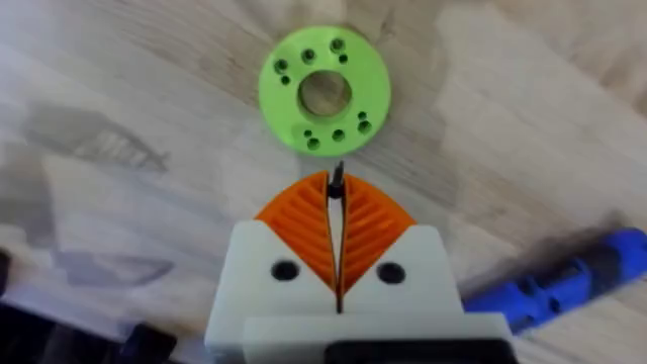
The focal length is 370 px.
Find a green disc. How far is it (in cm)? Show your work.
Location: (319, 49)
Endpoints: (259, 91), (390, 91)
Size in pixels = 390 − 259 = 131 px
Real size ≈ 9.1 cm
Depth = focal length × real size / size in pixels = 370 × 9.1 / 131 = 25.7 cm
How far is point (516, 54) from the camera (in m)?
0.259
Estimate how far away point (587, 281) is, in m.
0.314
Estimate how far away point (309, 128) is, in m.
0.269
